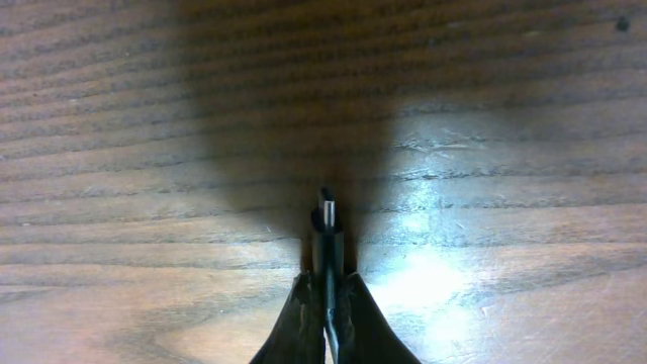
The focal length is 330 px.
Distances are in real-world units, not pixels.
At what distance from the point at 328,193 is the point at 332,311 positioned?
0.03 meters

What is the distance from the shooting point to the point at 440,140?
0.225 ft

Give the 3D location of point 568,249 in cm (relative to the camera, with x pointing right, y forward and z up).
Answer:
(6.3, 8.2, -1.7)

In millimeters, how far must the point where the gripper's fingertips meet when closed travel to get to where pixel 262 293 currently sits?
20

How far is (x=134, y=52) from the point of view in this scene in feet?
0.21

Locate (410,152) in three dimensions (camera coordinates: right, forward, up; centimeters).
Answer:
(2.0, 7.1, 0.6)

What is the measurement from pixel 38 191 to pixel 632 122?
13.9 centimetres

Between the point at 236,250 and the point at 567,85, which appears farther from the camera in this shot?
the point at 236,250

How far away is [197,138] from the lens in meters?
0.07

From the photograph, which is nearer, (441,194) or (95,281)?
(441,194)

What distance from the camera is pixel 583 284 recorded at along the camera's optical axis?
8.8 cm

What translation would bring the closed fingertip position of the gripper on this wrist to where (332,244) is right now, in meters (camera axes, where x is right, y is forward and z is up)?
(0.003, -0.012, 0.019)

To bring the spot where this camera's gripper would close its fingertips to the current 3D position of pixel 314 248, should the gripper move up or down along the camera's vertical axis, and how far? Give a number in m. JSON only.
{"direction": "up", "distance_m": 0.017}

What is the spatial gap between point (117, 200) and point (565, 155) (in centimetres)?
10.7

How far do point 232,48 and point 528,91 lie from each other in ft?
0.19

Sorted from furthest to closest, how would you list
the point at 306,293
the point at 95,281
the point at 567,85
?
the point at 95,281 > the point at 306,293 > the point at 567,85

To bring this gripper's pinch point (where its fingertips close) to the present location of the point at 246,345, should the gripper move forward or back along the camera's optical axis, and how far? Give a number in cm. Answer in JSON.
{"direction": "forward", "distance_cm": 2.7}

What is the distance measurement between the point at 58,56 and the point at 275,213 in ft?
0.19

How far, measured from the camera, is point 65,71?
6.7 centimetres

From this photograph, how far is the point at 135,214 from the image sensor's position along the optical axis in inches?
3.50

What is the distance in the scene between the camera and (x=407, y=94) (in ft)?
0.21

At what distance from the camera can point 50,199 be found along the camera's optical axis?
0.09m

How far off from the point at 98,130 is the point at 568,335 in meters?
0.14

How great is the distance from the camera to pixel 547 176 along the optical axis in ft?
0.23

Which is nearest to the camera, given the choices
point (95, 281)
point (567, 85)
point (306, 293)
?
point (567, 85)

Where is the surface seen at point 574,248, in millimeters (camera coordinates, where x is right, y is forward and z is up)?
(64, 82, -17)
